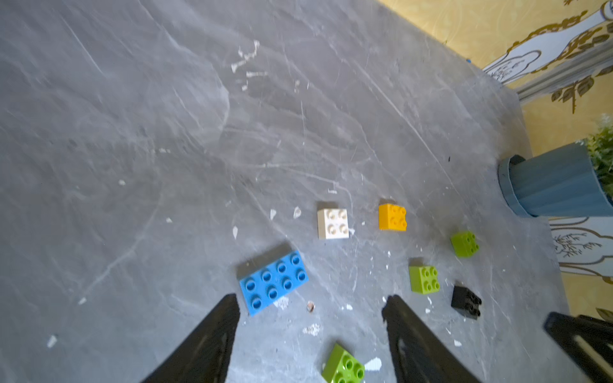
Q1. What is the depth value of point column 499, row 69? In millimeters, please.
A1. 588 millimeters

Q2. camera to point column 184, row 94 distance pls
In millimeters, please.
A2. 228 millimeters

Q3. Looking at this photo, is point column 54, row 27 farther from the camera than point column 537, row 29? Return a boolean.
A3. False

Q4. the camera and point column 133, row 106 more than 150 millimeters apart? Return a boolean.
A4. True

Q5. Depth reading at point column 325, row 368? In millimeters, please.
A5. 226 millimeters

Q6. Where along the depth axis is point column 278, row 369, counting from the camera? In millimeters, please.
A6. 209 millimeters

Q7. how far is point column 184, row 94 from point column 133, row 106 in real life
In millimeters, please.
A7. 47 millimeters

